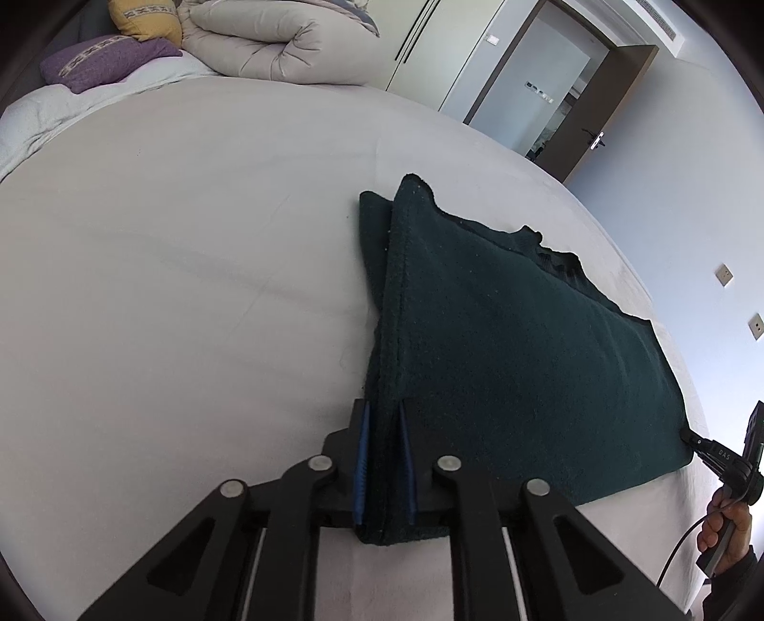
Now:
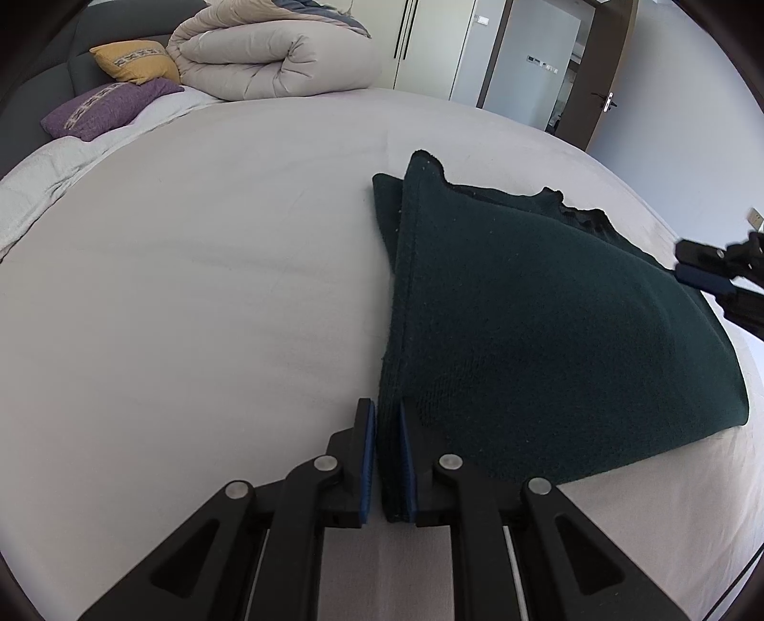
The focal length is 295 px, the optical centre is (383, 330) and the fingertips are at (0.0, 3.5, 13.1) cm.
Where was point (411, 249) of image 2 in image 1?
[402, 269]
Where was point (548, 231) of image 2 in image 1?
[525, 272]
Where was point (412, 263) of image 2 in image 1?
[403, 283]
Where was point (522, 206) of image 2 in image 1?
[502, 242]
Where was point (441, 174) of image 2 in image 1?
[431, 199]
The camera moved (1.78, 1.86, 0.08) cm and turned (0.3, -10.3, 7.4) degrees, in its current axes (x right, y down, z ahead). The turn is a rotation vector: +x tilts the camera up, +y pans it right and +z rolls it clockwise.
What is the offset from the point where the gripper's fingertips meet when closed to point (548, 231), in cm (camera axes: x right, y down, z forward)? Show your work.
In image 1: (525, 272)
Lens distortion: too large to triangulate
Depth: about 21.5 cm
Right of the camera: about 14.3 cm
Down from the camera: about -8.6 cm
From the fingertips = (right, down, depth) - fingertips = (14.3, -8.6, 21.5) - (0.0, 3.5, 13.1) = (14.3, -12.1, 8.4) cm
Would closing now pinch that exact spot? no
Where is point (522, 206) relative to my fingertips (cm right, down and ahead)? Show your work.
In image 1: (502, 242)
Lens distortion: too large to triangulate
Depth: about 26.1 cm
Right of the camera: about 14.4 cm
Down from the camera: about -12.9 cm
From the fingertips = (right, down, depth) - fingertips = (14.4, -12.9, 26.1) - (0.0, 3.5, 13.1) = (14.4, -16.4, 13.0) cm
Would closing now pinch that exact spot? no
